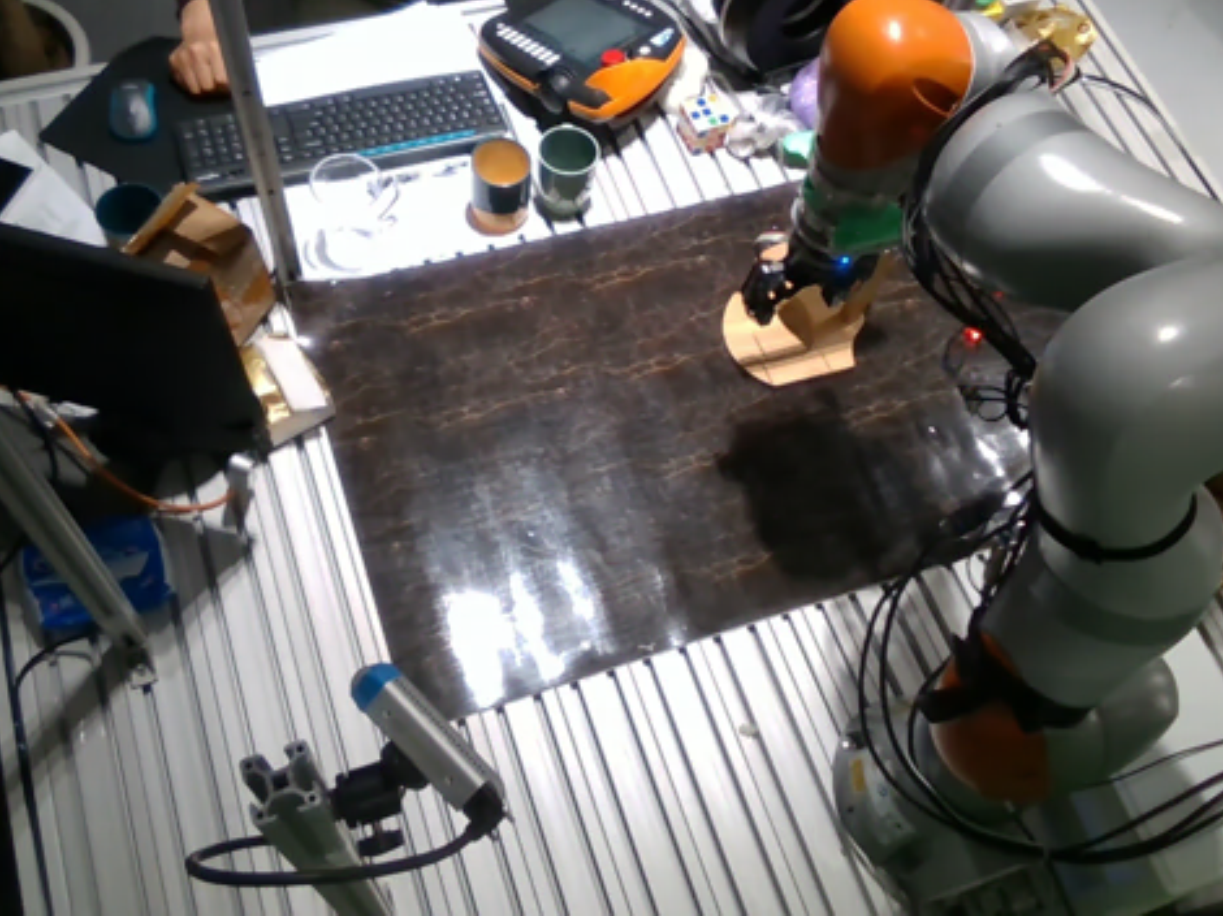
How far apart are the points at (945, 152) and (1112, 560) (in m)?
0.323
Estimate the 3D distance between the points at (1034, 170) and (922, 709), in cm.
45.3
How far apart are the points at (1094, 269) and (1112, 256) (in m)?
0.015
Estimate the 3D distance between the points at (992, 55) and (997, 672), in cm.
51.1
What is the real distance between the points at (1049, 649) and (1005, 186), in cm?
34.5
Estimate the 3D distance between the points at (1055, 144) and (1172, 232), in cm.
10.3
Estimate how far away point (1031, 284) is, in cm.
84.6
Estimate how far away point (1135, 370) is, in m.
0.698
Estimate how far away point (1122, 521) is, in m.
0.760
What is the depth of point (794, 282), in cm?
125.7
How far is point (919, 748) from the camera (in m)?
1.006
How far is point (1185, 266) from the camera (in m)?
0.752
